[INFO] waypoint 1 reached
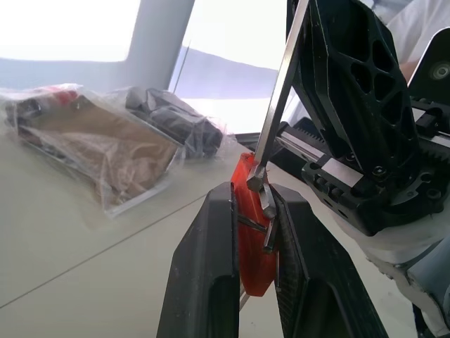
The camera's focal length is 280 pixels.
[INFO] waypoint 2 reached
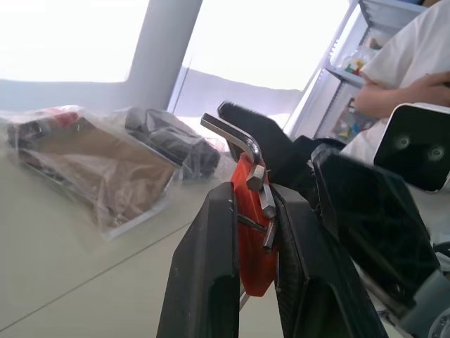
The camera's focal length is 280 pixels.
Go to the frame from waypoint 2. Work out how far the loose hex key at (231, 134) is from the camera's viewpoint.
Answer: 10.0 cm.
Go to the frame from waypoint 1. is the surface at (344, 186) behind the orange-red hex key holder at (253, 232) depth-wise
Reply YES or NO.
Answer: YES.
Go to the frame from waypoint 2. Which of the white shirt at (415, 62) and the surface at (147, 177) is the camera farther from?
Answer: The white shirt at (415, 62).
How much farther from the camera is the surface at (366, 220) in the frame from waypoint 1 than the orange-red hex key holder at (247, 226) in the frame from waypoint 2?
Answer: 2.6 cm.
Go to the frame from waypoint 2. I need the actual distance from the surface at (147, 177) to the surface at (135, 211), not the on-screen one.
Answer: 7.5 cm.
